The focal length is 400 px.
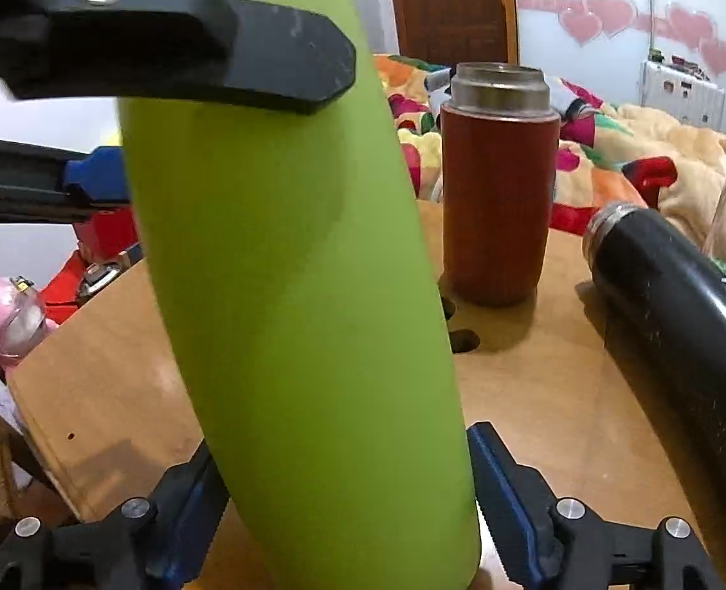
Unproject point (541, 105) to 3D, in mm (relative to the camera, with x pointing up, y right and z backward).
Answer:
(88, 82, -155)

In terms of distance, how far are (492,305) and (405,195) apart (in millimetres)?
159

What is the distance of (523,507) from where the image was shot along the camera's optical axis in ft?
0.240

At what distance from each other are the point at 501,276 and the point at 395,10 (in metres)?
2.994

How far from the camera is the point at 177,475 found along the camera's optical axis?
0.269 feet

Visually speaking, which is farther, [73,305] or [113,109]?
[113,109]

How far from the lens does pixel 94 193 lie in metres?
0.097

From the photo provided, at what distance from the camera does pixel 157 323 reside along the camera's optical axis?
243mm

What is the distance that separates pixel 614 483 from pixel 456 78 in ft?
0.637

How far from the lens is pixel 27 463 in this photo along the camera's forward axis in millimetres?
424

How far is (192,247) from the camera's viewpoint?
0.218 ft

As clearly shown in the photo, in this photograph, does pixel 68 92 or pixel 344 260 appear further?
pixel 344 260

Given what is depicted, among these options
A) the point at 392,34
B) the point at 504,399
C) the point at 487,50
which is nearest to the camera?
the point at 504,399

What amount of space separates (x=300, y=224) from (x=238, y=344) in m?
0.024

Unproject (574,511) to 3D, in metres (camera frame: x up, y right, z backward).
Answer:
(-0.046, 0.047, -0.068)

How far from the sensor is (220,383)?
0.072 metres

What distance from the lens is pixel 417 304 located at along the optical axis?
0.079 metres

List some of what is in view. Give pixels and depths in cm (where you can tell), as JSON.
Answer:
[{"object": "black flask", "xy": [725, 392]}, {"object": "cup", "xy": [294, 302], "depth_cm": 6.8}, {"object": "reddish-brown flask", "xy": [499, 186], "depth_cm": 17.6}, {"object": "tabletop", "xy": [551, 418], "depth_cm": 15.9}]
